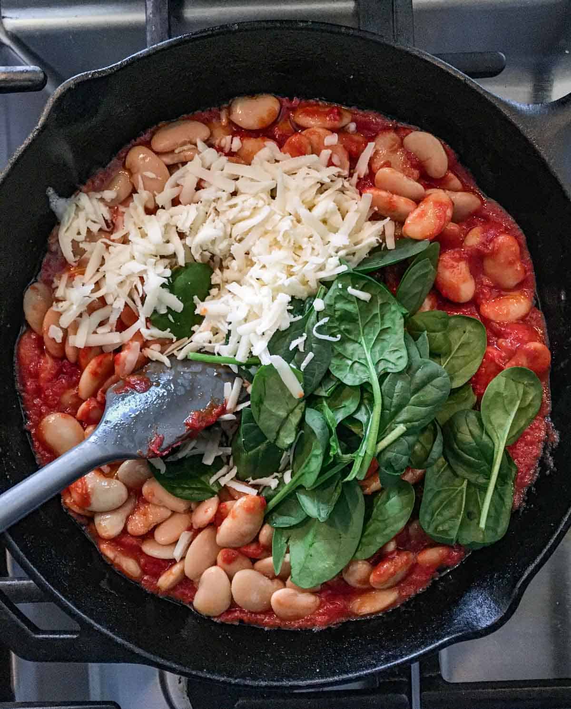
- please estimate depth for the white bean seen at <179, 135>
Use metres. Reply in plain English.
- The camera is separated from the white bean seen at <179, 135> by 0.495 metres.
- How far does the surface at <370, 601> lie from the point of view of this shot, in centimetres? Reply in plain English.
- The surface at <370, 601> has a depth from the camera of 48.4 centimetres.
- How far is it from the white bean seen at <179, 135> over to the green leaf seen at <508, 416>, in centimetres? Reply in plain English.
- The real-world distance between the white bean seen at <179, 135> and the green leaf seen at <508, 416> is approximately 20.4 centimetres.
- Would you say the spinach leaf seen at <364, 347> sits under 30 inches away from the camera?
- yes
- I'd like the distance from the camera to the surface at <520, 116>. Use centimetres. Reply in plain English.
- From the lens, the surface at <520, 116> is about 46.3 centimetres away.
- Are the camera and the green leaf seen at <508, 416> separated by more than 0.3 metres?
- yes
